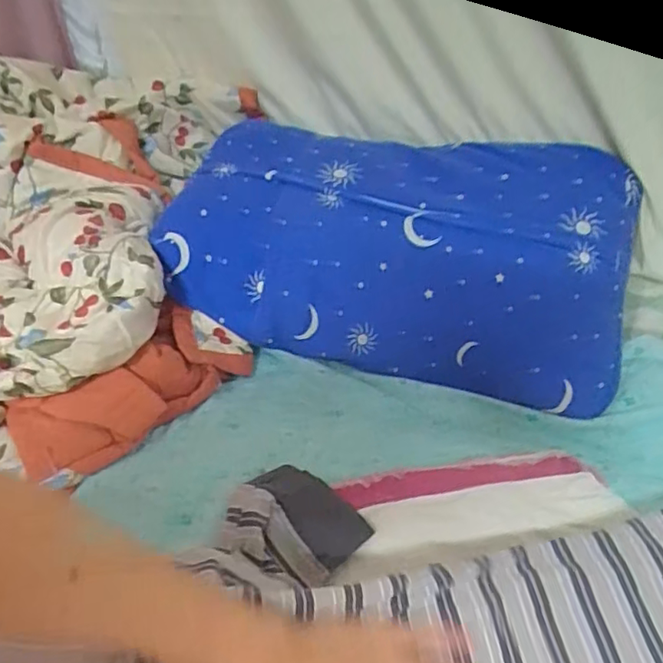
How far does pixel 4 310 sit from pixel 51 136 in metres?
0.311

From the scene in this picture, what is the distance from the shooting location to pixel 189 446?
2.054 ft

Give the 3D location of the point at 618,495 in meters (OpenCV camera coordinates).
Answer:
(0.275, 0.157, 0.579)

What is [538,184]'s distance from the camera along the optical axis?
2.411 ft

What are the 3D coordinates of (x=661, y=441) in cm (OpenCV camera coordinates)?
(36.1, 12.0, 65.9)

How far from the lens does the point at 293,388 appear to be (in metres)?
0.719

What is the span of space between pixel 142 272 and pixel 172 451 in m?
0.201

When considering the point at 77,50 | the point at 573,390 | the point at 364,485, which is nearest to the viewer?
the point at 364,485

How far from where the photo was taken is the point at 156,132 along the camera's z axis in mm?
924

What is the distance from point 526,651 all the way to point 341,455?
0.250m

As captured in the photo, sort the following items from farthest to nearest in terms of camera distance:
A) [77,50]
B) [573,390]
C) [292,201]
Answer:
[77,50] > [292,201] > [573,390]

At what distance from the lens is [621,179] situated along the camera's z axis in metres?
0.756

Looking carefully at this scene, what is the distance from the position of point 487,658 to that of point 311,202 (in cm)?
52.7

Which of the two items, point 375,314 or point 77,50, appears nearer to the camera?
point 375,314

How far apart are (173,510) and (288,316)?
0.267 metres

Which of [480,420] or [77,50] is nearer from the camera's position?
[480,420]

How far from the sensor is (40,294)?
0.675 meters

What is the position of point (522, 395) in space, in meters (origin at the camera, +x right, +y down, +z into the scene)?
(0.215, 0.072, 0.677)

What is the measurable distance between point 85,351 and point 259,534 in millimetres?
262

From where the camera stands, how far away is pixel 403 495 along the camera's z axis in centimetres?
57.0

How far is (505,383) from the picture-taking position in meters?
0.681

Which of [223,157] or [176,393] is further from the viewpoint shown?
[223,157]

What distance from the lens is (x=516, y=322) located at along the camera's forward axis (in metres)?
0.673
